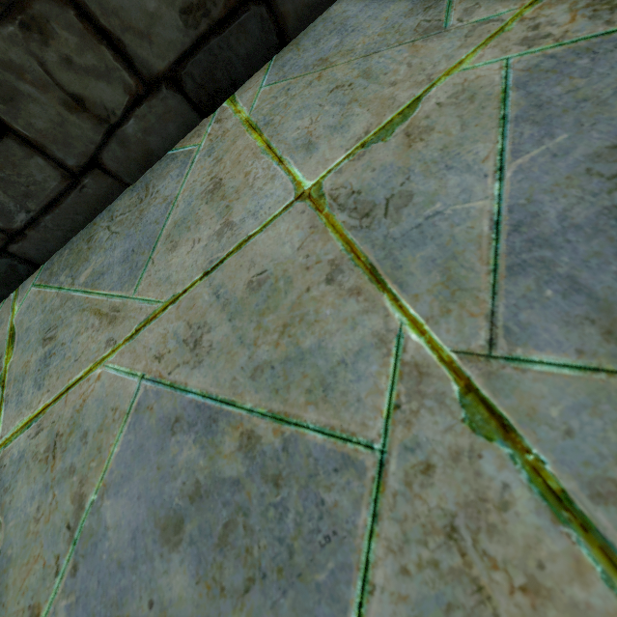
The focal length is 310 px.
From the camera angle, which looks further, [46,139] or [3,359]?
[3,359]

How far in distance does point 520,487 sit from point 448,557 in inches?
5.4

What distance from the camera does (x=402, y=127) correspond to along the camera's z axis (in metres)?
0.77

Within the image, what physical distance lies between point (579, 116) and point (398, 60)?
20.4 inches

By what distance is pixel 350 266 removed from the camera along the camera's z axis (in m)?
0.67

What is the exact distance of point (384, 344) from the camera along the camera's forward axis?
1.88ft

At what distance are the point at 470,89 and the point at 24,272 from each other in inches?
67.5

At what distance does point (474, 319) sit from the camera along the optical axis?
526 millimetres

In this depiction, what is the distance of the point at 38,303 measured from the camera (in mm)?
1193

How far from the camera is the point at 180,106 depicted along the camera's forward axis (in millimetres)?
1164

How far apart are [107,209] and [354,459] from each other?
1.35 m

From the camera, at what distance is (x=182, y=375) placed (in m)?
0.75

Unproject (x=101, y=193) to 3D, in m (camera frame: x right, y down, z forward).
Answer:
(-0.82, -0.46, 1.23)

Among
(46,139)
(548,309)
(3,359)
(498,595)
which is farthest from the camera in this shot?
(3,359)

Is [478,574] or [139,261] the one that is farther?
[139,261]

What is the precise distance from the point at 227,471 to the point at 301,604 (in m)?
0.24

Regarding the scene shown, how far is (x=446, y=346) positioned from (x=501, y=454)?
0.17m

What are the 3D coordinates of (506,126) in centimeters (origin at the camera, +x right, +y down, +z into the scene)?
(42, -38, 65)

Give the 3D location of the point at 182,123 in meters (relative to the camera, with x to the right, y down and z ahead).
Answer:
(-0.49, -0.72, 1.20)

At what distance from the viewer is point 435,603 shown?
1.34 ft

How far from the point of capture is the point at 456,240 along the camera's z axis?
1.95ft

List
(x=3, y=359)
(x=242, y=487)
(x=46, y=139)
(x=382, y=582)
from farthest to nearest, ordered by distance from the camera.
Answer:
(x=3, y=359) > (x=46, y=139) > (x=242, y=487) > (x=382, y=582)

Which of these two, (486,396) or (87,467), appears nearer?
(486,396)
